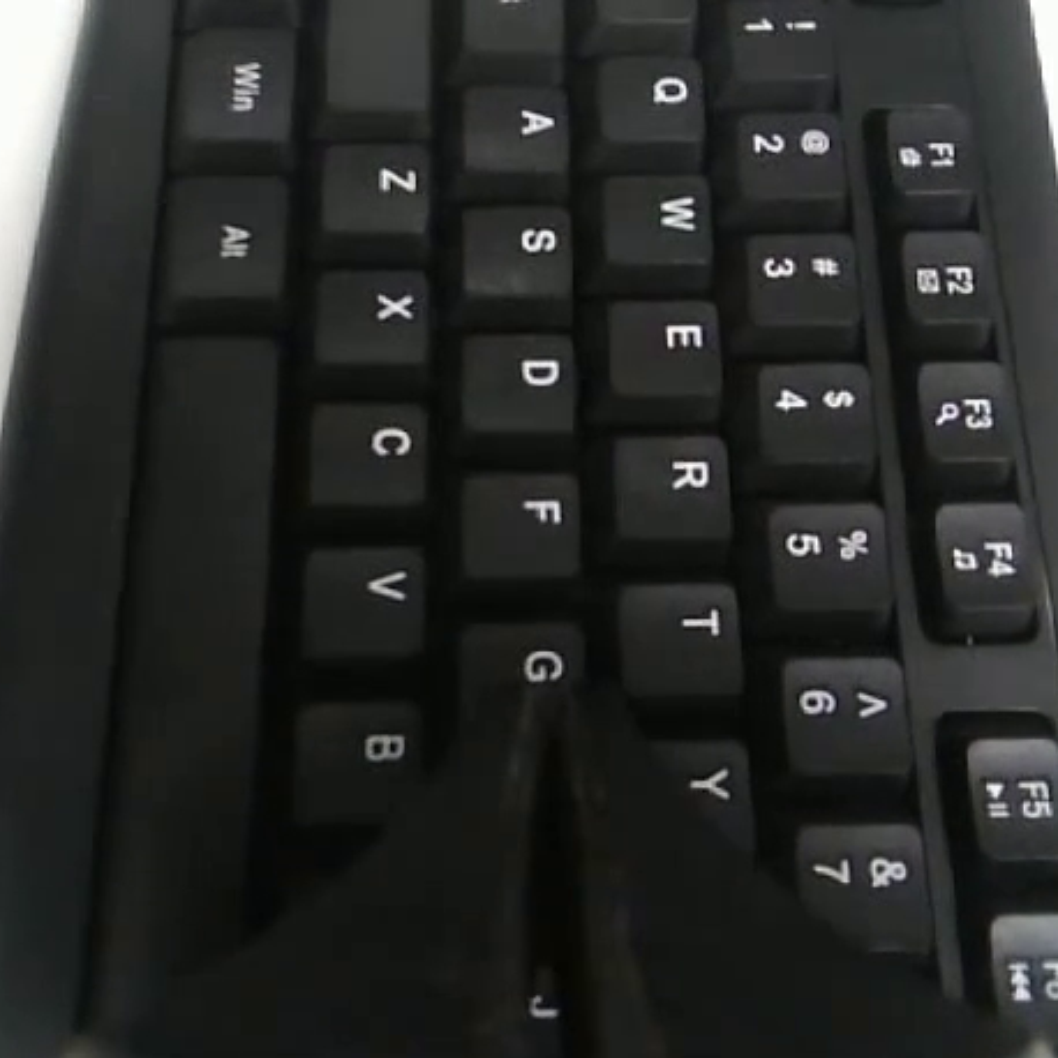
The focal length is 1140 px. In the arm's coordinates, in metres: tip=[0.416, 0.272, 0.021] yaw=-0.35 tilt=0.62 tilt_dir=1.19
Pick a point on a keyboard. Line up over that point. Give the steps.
Keyboard: pixel (481, 345)
Where the gripper would land: (543, 826)
Error right in the picture ≈ -0.008 m
Error up in the picture ≈ 0.060 m
Picture right, in the arm's axes = (cos(yaw), sin(yaw)) = (cos(-0.35), sin(-0.35)) = (0.939, -0.343)
Picture up, in the arm's axes = (-sin(yaw), cos(yaw)) = (0.343, 0.939)
Move = error right × picture right + error up × picture up = -0.008 × (0.939, -0.343) + 0.060 × (0.343, 0.939) = (0.013, 0.059) m
Goal = tip + move = (0.416, 0.272) + (0.013, 0.059) = (0.429, 0.331) m
Length of the move = √(0.013² + 0.059²) = 0.060 m
Lined up to begin with (within 0.02 m)? 0.060 ≥ 0.02, so no
